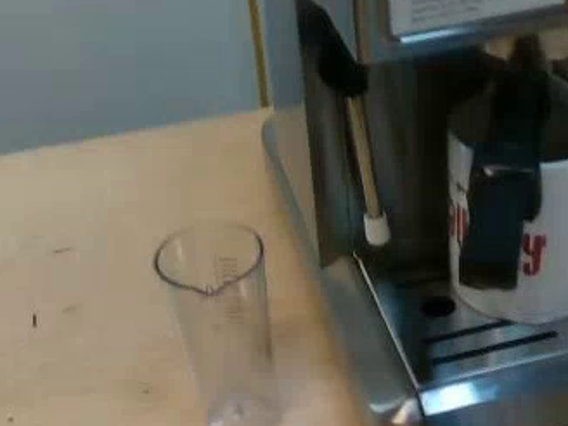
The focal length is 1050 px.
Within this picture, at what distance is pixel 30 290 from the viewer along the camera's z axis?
2.177ft

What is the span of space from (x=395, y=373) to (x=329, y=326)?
74 millimetres

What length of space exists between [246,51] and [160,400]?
0.74 metres

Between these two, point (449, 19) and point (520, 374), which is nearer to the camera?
point (449, 19)

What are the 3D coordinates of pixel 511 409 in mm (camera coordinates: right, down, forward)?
(106, 92, 481)

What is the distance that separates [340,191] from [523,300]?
115mm

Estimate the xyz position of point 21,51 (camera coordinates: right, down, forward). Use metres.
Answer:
(-0.283, -0.175, 1.185)

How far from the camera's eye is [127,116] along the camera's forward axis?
1.26 metres

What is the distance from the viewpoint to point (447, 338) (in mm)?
508

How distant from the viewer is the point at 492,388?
480 mm

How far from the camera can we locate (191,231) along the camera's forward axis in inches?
19.92

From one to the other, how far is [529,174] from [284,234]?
12.82 inches

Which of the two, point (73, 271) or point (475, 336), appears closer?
point (475, 336)

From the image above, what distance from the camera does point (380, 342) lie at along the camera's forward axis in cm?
51.6

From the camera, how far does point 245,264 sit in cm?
50.5

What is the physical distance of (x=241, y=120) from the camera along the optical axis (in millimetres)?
810

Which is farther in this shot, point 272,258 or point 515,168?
point 272,258

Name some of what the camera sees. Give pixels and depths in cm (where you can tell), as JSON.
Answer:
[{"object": "thin steam wand", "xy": [364, 158], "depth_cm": 51.9}, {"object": "clear measuring glass", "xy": [219, 331]}]
